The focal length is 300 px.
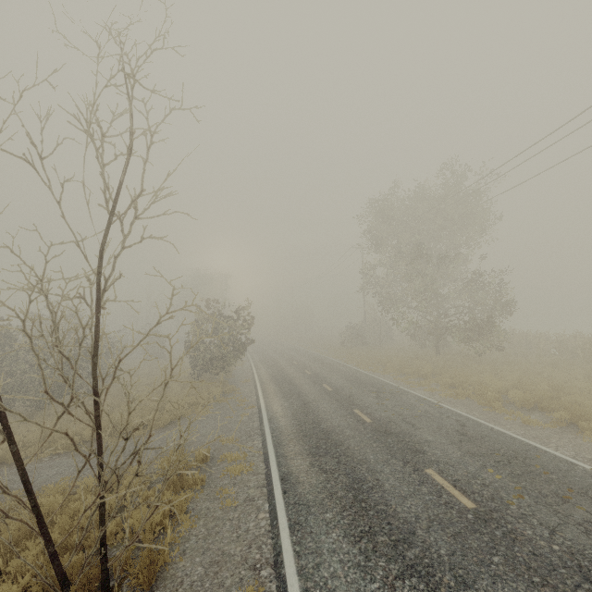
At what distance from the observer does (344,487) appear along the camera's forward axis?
6801 millimetres

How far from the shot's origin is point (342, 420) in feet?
36.2

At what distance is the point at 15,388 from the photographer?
1591cm

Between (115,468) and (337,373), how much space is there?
16638mm

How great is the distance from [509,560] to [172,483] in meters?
7.22

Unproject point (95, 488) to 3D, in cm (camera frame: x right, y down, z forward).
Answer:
(-565, 544, 834)

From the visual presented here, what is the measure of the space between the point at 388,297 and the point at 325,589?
21860mm

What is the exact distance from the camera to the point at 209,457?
362 inches

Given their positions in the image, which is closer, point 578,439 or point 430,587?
point 430,587

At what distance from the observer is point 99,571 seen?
460cm

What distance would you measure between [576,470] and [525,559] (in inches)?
151

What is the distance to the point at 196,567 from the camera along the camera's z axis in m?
5.20

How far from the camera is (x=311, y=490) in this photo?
6.86 metres

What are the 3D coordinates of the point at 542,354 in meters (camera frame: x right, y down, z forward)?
(17.22, 4.10, 20.67)

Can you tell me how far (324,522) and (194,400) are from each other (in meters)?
11.5

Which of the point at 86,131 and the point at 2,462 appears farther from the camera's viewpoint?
the point at 2,462

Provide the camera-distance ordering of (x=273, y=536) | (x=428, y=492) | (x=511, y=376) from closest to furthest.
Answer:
1. (x=273, y=536)
2. (x=428, y=492)
3. (x=511, y=376)

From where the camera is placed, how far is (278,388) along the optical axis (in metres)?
17.0

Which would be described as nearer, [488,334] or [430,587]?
[430,587]

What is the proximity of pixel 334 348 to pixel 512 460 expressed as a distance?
1034 inches

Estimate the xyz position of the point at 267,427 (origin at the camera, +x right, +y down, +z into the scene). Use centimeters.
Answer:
(-107, 499, 1121)

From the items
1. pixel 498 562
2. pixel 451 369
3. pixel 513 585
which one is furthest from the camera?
pixel 451 369

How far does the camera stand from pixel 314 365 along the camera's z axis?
2370 centimetres
